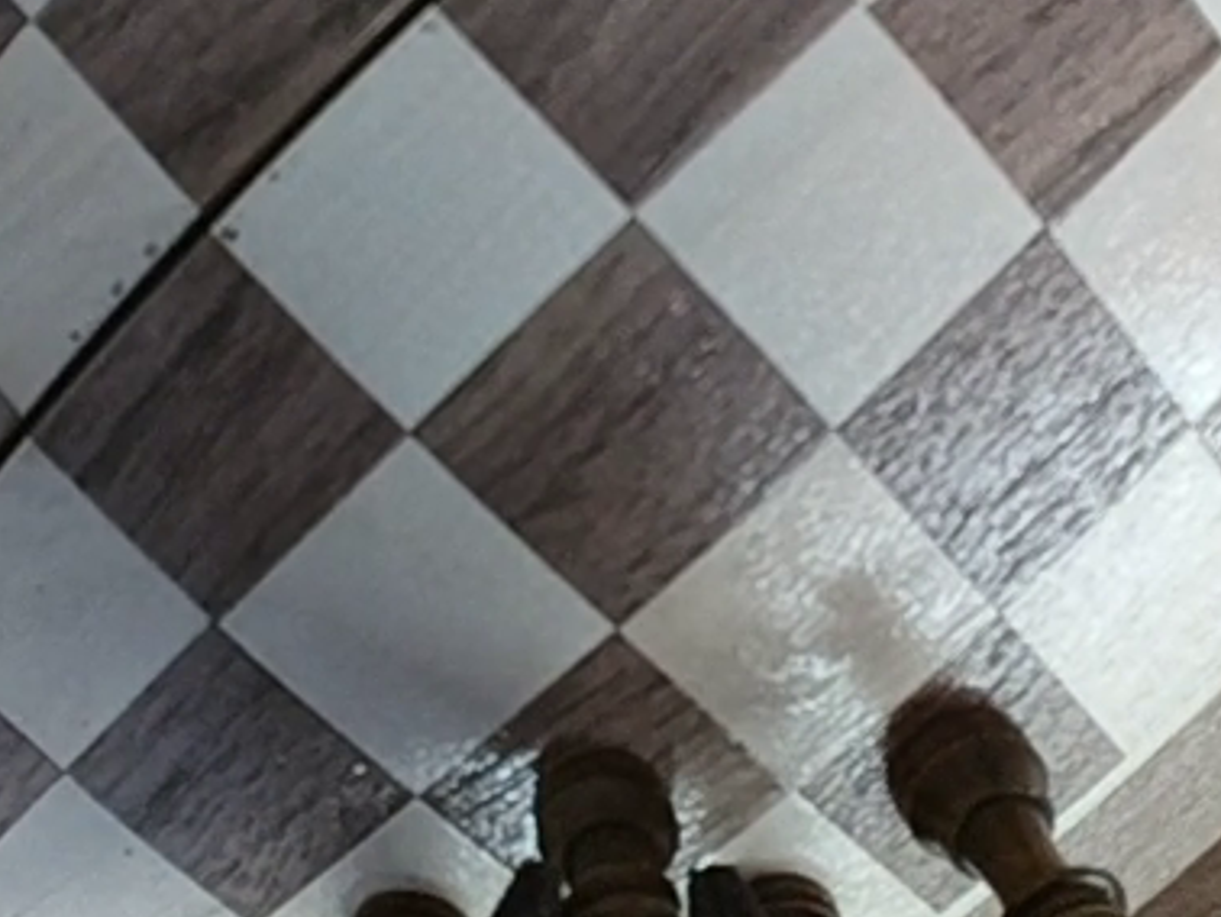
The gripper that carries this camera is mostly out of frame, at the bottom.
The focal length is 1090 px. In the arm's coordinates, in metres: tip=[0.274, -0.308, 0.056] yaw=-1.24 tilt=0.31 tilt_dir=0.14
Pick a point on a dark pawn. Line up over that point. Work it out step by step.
Dark pawn: pixel (612, 847)
Going straight down, the gripper lands at: (632, 912)
Error right in the picture ≈ -0.001 m
Error up in the picture ≈ 0.003 m
Picture right, in the arm's axes = (cos(yaw), sin(yaw)) = (cos(-1.24), sin(-1.24)) = (0.325, -0.946)
Picture up, in the arm's axes = (-sin(yaw), cos(yaw)) = (0.946, 0.325)
Move = error right * picture right + error up * picture up = -0.001 * (0.325, -0.946) + 0.003 * (0.946, 0.325) = (0.003, 0.002) m
Goal = tip + move = (0.274, -0.308) + (0.003, 0.002) = (0.277, -0.306) m
Distance to move = sqrt(0.003^2 + 0.002^2) = 0.004 m
Lined up already (within 0.02 m)? 0.004 < 0.02, so yes
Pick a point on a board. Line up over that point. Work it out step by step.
Board: pixel (528, 188)
Going straight down, the gripper lands at: (632, 912)
Error right in the picture ≈ -0.009 m
Error up in the picture ≈ 0.066 m
Picture right, in the arm's axes = (cos(yaw), sin(yaw)) = (cos(-1.24), sin(-1.24)) = (0.325, -0.946)
Picture up, in the arm's axes = (-sin(yaw), cos(yaw)) = (0.946, 0.325)
Move = error right * picture right + error up * picture up = -0.009 * (0.325, -0.946) + 0.066 * (0.946, 0.325) = (0.060, 0.030) m
Goal = tip + move = (0.274, -0.308) + (0.060, 0.030) = (0.334, -0.278) m
Distance to move = sqrt(0.060^2 + 0.030^2) = 0.067 m
Lined up already (within 0.02 m)? 0.067 >= 0.02, so no
